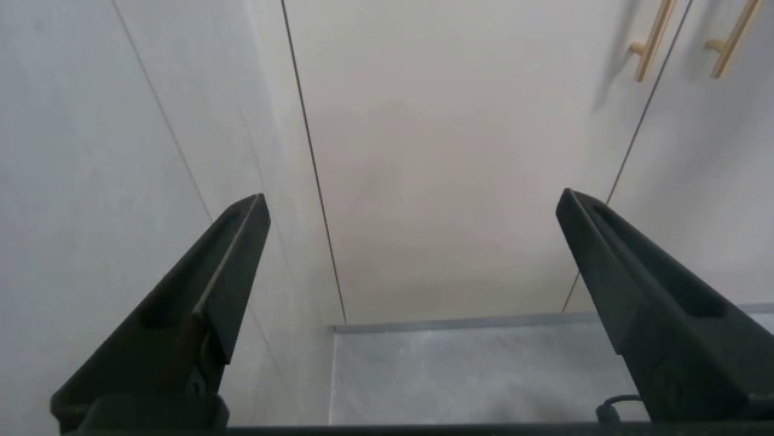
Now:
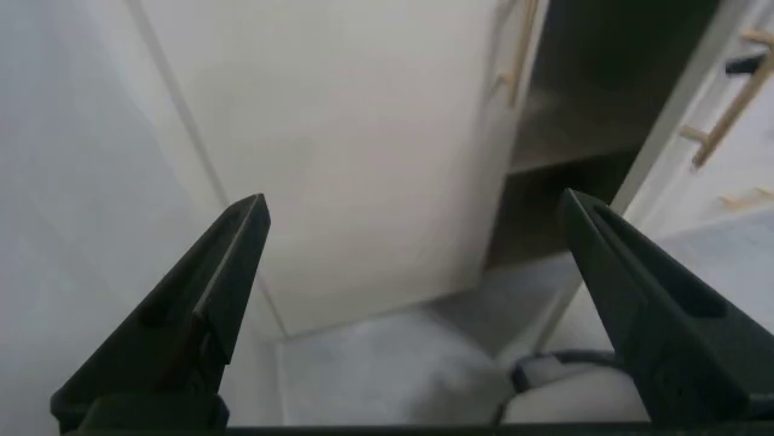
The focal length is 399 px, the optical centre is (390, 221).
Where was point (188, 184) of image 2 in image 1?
[282, 127]
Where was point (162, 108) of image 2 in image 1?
[273, 36]
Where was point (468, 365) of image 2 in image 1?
[540, 400]
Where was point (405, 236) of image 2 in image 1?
[492, 231]
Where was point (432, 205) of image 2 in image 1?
[528, 197]
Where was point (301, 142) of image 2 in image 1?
[400, 96]
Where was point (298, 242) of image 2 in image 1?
[377, 216]
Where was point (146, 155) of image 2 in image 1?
[251, 75]
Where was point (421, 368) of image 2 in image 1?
[486, 393]
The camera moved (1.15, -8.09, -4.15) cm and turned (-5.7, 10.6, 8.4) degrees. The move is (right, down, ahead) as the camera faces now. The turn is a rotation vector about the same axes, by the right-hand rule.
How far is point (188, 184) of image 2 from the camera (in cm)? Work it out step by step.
Match in image 1: (282, 127)
Lens distortion: small
Without the rotation = (282, 127) rotated by (5.7, -10.6, -8.4) degrees = (176, 100)
Parallax in y = 100 - 184 = -84 px
Pixels from centre = 100 - 221 = -121 px
Depth = (focal length * move down - pixels from centre * move ahead) / parallax = (399 * (-8.09) - (-121) * (-4.15)) / (-84) = (-3227.91 - 502.15) / (-84) = -3730.06 / (-84) = 44.4 cm
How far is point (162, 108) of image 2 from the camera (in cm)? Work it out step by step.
Match in image 1: (273, 36)
Lens distortion: small
Without the rotation = (273, 36) rotated by (5.7, -10.6, -8.4) degrees = (144, -5)
Parallax in y = -5 - 108 = -113 px
Pixels from centre = -5 - 221 = -226 px
Depth = (focal length * move down - pixels from centre * move ahead) / parallax = (399 * (-8.09) - (-226) * (-4.15)) / (-113) = (-3227.91 - 937.9) / (-113) = -4165.81 / (-113) = 36.9 cm
